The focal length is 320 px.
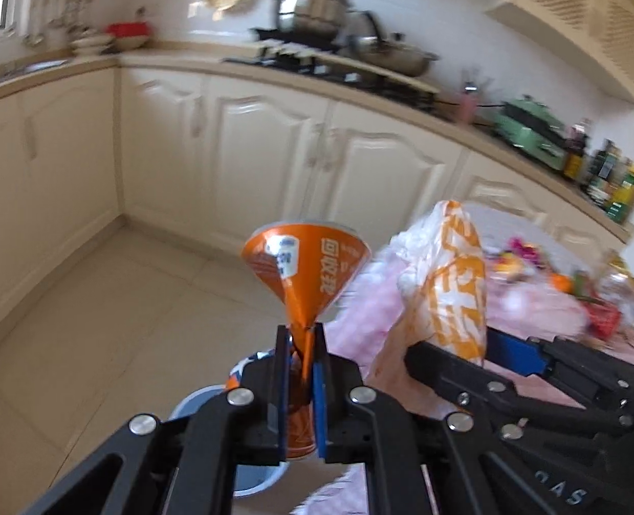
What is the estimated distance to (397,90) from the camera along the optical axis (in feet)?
3.274

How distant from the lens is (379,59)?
0.839 meters

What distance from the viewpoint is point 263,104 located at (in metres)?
0.844

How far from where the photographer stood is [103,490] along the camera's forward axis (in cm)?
4.3

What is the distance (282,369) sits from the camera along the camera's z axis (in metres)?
0.088

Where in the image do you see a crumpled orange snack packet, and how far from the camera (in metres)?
(309,262), 0.107 metres

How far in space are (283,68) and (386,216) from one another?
574mm

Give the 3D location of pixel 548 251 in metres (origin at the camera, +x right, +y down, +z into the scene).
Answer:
(0.441, -0.011, 0.479)

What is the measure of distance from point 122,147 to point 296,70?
2.436ft

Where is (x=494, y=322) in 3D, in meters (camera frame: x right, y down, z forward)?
(0.182, 0.066, 0.280)

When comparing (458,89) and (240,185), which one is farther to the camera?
(458,89)

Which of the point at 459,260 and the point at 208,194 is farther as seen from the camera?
the point at 208,194

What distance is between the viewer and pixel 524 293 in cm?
28.0

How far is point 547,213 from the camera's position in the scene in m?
0.820

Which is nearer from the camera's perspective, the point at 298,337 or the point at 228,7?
the point at 298,337

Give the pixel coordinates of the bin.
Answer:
[192, 407]

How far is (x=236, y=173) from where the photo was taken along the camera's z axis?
3.280 ft

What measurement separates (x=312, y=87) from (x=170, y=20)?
112.7cm

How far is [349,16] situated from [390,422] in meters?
1.414
